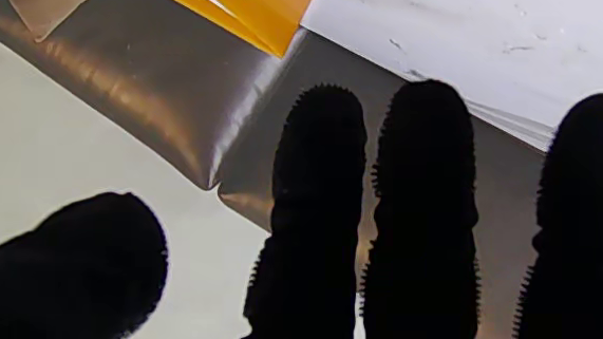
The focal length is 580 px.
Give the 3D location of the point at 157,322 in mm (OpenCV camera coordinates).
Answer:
(-130, 142, 552)

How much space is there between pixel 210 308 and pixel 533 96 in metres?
0.35

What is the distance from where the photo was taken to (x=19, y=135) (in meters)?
0.65

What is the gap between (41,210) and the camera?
0.62 meters

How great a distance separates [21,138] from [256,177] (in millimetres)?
268

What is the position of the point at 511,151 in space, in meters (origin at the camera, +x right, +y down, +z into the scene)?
(0.180, -0.016, 0.475)

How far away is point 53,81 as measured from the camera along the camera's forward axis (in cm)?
65.2

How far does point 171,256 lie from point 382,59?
26.7 centimetres

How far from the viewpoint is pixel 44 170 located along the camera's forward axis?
0.63 m

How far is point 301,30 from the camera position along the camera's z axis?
57.0 cm

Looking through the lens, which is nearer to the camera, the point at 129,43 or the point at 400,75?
the point at 400,75

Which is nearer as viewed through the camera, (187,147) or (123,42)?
(187,147)

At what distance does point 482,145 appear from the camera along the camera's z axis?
48.5 cm

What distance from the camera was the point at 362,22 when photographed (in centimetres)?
40.0

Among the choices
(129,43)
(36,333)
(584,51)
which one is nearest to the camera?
(36,333)

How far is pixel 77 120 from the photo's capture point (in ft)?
2.07

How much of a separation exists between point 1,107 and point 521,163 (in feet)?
1.77

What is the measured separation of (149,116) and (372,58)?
0.23 m

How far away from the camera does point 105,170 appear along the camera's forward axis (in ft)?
1.99

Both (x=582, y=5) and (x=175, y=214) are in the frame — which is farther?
(x=175, y=214)

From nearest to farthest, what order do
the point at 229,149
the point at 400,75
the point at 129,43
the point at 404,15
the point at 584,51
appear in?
the point at 584,51
the point at 404,15
the point at 400,75
the point at 229,149
the point at 129,43

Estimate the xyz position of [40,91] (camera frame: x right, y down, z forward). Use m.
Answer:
(-0.268, -0.081, 0.654)

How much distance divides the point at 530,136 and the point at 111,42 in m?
0.44
